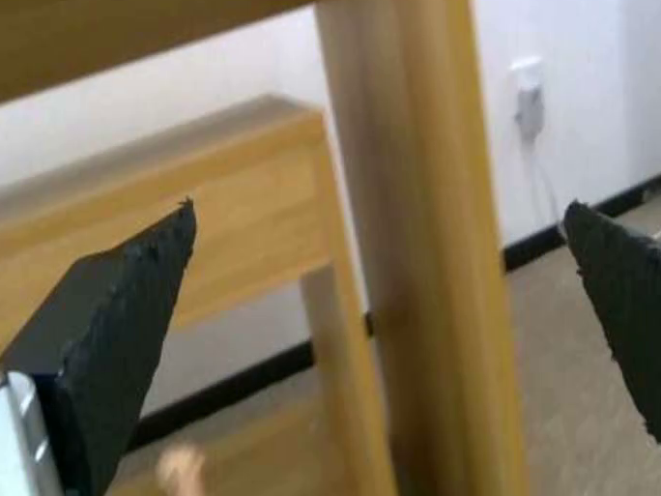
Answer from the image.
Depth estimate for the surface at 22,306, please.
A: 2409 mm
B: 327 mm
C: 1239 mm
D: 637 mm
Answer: B
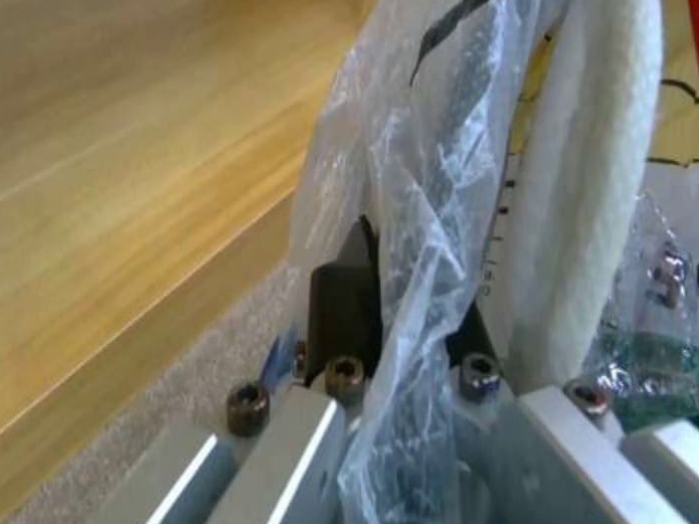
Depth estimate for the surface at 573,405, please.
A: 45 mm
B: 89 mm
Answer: B
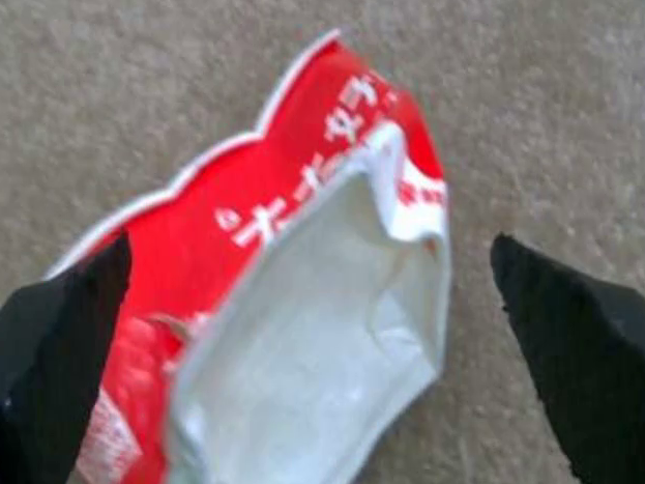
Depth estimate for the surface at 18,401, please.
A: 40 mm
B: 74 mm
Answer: B
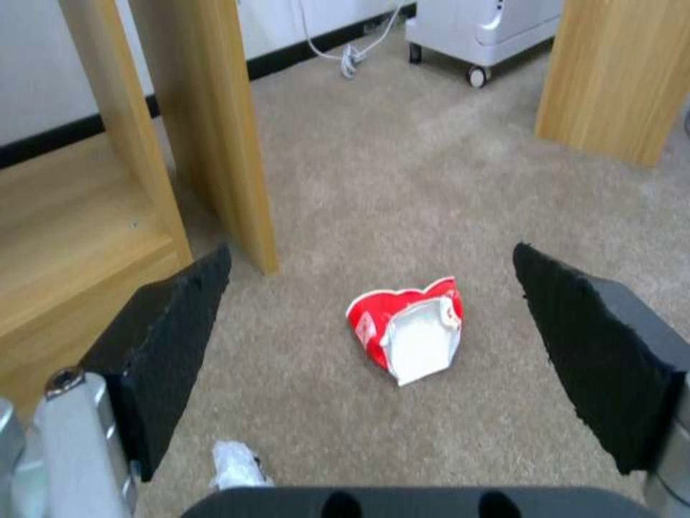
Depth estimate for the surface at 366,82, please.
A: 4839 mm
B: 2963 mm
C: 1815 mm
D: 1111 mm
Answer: D
